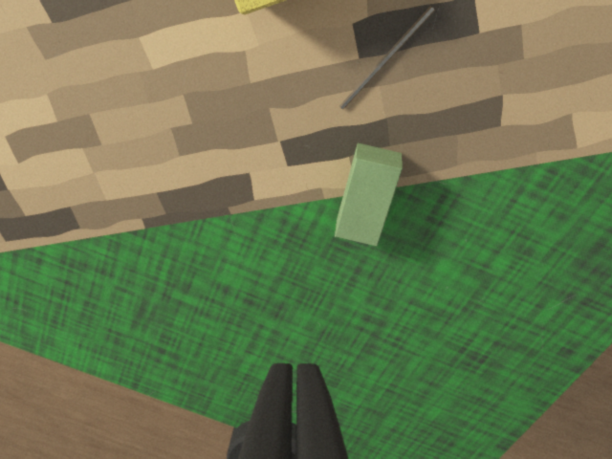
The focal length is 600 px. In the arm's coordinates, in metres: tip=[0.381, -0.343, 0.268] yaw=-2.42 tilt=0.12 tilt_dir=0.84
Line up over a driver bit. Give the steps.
Driver bit: pixel (387, 56)
Going straight down, the gripper lands at: (351, 48)
Offset right in the picture ~ 0.024 m
Offset up in the picture ~ -0.003 m
Picture right, in the arm's axes = (cos(yaw), sin(yaw)) = (cos(-2.42), sin(-2.42)) = (-0.751, -0.661)
Picture up, in the arm's axes = (-sin(yaw), cos(yaw)) = (0.661, -0.751)
Move = offset right * picture right + offset up * picture up = 0.024 * (-0.751, -0.661) + (-0.003) * (0.661, -0.751) = (-0.020, -0.014) m
Goal = tip + move = (0.381, -0.343) + (-0.020, -0.014) = (0.361, -0.357) m
Distance to move = sqrt((-0.020)**2 + (-0.014)**2) = 0.024 m
Lined up before the move (within 0.02 m)? 0.024 >= 0.02, so no
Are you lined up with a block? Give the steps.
Block: pixel (368, 194)
Going straight down, the gripper lands at: (351, 48)
Offset right in the picture ~ 0.019 m
Offset up in the picture ~ -0.091 m
Picture right, in the arm's axes = (cos(yaw), sin(yaw)) = (cos(-2.42), sin(-2.42)) = (-0.751, -0.661)
Picture up, in the arm's axes = (-sin(yaw), cos(yaw)) = (0.661, -0.751)
Move = offset right * picture right + offset up * picture up = 0.019 * (-0.751, -0.661) + (-0.091) * (0.661, -0.751) = (-0.074, 0.056) m
Goal = tip + move = (0.381, -0.343) + (-0.074, 0.056) = (0.307, -0.287) m
Distance to move = sqrt((-0.074)**2 + 0.056**2) = 0.093 m
Lined up (within 0.02 m)? 0.093 >= 0.02, so no
